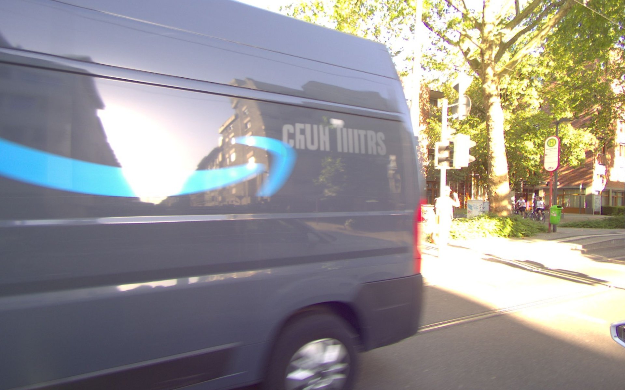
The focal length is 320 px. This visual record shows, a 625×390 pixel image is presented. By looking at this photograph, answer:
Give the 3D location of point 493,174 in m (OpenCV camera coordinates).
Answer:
(6.99, -0.86, 12.59)

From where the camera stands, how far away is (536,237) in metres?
11.0

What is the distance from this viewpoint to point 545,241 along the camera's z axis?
401 inches

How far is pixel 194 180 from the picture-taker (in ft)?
5.57

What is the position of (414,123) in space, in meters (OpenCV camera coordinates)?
(0.78, -0.56, 2.50)

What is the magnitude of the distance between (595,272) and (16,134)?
9316mm

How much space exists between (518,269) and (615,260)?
3.61 m

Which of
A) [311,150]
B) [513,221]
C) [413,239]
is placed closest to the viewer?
[311,150]

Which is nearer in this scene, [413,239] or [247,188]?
[247,188]

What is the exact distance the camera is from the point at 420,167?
256cm

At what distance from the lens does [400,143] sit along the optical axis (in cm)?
238

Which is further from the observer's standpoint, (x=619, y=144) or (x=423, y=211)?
(x=619, y=144)

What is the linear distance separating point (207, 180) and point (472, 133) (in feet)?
103

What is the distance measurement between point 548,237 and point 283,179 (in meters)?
12.3

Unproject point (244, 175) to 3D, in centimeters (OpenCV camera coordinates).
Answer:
(-39, -12, 180)

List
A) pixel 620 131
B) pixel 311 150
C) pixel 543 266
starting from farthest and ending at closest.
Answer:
pixel 620 131, pixel 543 266, pixel 311 150

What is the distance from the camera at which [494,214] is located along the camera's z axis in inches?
487

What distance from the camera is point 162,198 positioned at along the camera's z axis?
1679mm

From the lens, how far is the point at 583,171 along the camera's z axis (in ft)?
129

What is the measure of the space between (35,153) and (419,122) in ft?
7.79

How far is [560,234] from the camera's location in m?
11.5

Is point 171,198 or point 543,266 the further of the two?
point 543,266

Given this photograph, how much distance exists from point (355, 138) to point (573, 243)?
11.0 meters
